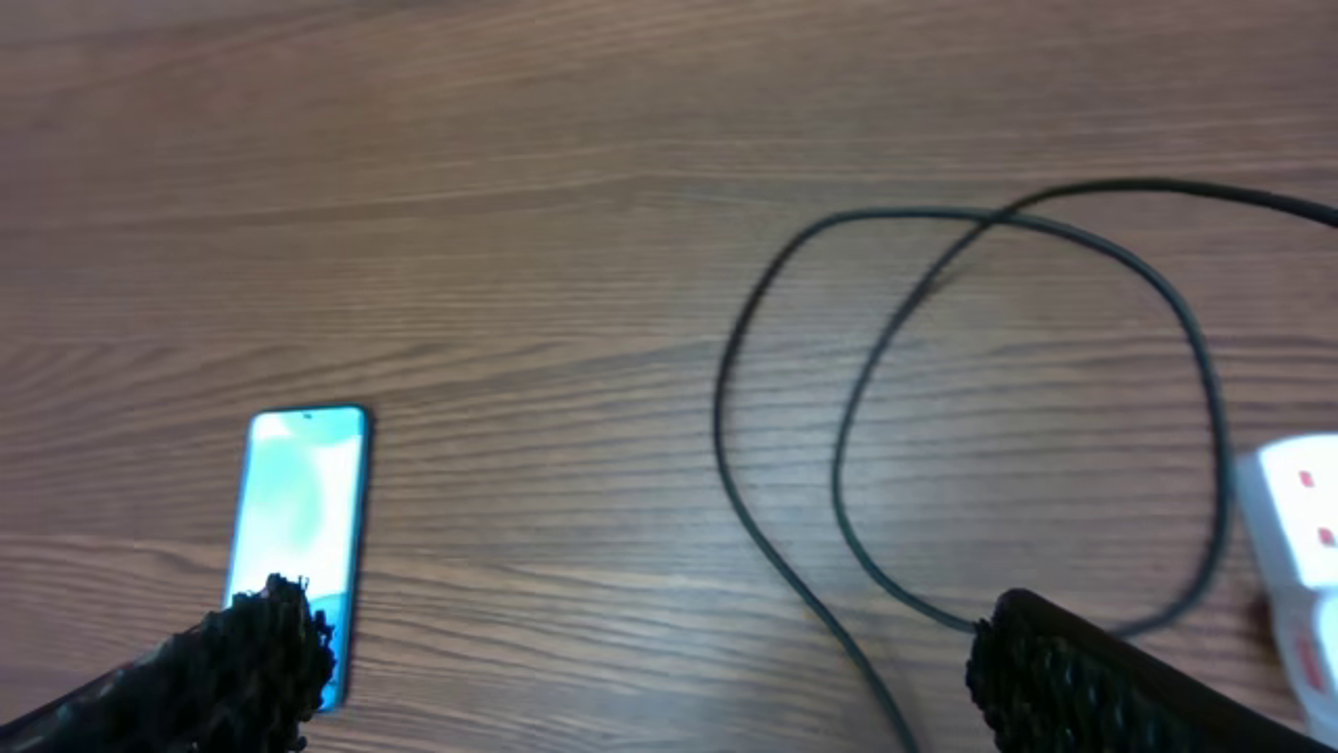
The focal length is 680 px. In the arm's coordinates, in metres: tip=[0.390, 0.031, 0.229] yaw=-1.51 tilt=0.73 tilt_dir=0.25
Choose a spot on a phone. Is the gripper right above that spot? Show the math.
Phone: pixel (308, 442)
Where the gripper would land: (751, 586)
Offset right in the image ≈ -0.243 m
Offset up in the image ≈ 0.075 m
Image right, in the arm's axes = (cos(yaw), sin(yaw)) = (cos(-1.51), sin(-1.51)) = (0.061, -0.998)
Image up, in the arm's axes = (-sin(yaw), cos(yaw)) = (0.998, 0.061)
Move = offset right * image right + offset up * image up = -0.243 * (0.061, -0.998) + 0.075 * (0.998, 0.061) = (0.060, 0.247) m
New position = tip + move = (0.390, 0.031) + (0.060, 0.247) = (0.450, 0.278) m
Distance to move = sqrt(0.060^2 + 0.247^2) = 0.254 m
Lined up (within 0.02 m)? 0.254 >= 0.02, so no
